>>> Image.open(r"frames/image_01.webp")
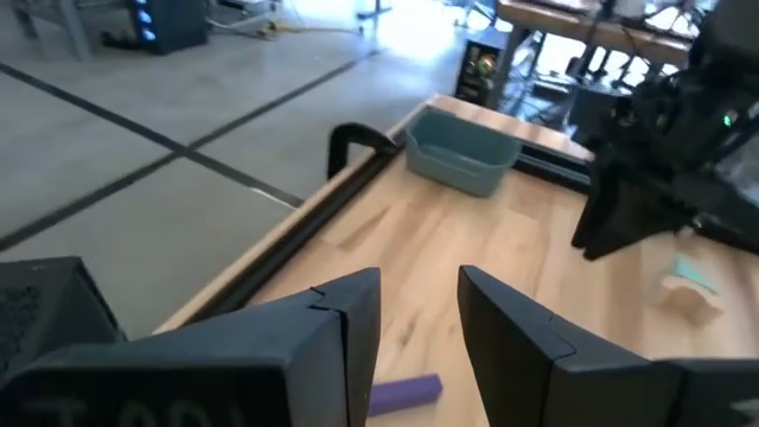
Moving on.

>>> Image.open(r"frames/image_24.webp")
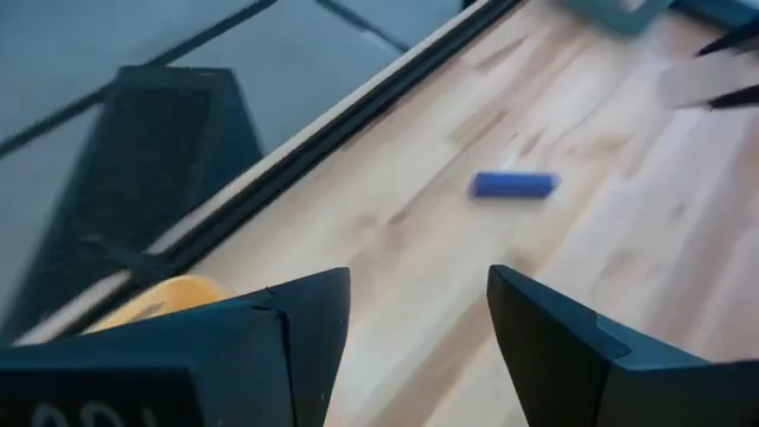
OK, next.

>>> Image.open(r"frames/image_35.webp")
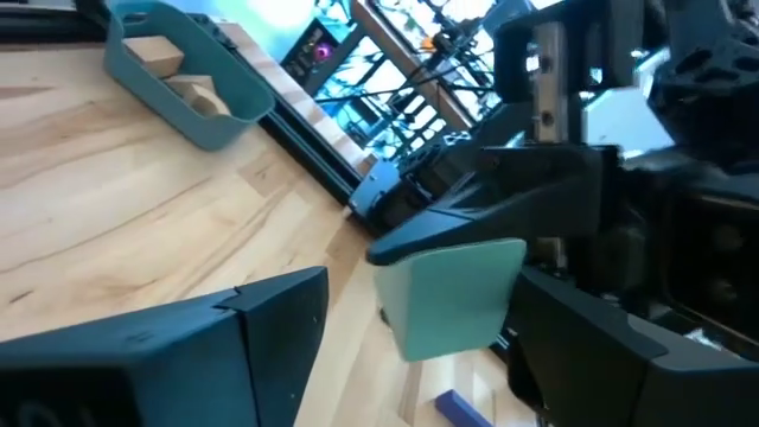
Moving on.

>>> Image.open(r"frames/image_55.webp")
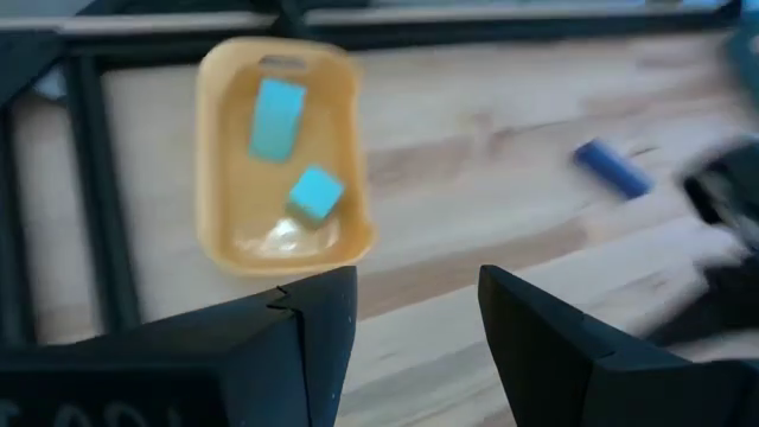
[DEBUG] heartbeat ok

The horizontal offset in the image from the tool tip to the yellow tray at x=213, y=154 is five inches to the left.
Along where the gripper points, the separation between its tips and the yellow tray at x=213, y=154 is six inches.
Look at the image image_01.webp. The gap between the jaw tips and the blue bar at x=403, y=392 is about nine inches.
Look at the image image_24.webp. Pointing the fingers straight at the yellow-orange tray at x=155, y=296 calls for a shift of seven inches to the left and three inches down.
